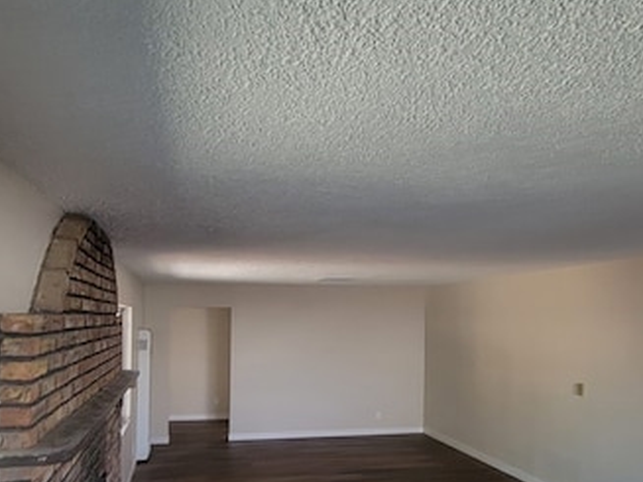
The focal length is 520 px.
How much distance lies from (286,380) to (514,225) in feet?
18.0

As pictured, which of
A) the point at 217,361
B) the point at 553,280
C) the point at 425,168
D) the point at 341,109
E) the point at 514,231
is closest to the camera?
the point at 341,109

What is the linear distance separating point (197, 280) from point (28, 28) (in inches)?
229

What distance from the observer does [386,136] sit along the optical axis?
56.9 inches

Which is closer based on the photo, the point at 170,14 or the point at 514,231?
the point at 170,14

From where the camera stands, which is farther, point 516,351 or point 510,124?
point 516,351

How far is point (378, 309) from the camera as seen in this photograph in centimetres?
802

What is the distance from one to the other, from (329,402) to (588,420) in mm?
3867

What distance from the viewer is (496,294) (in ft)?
20.7

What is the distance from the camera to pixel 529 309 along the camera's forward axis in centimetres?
568

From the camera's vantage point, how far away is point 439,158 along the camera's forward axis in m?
1.63

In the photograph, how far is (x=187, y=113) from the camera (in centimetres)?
126

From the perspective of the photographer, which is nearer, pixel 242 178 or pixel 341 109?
pixel 341 109

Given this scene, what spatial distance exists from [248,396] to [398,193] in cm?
605

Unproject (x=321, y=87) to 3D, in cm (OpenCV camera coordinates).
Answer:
(0, -31, 114)

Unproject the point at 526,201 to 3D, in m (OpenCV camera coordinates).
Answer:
(0.84, -0.14, 2.21)

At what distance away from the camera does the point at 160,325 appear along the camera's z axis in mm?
6948

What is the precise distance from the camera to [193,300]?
7.25m

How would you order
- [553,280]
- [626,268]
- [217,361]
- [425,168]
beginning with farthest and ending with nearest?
[217,361] > [553,280] > [626,268] > [425,168]

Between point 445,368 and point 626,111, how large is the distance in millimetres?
6565

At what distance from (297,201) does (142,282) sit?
188 inches

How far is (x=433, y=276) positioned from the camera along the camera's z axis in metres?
5.85

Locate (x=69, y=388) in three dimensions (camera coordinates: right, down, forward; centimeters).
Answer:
(-103, 61, 201)
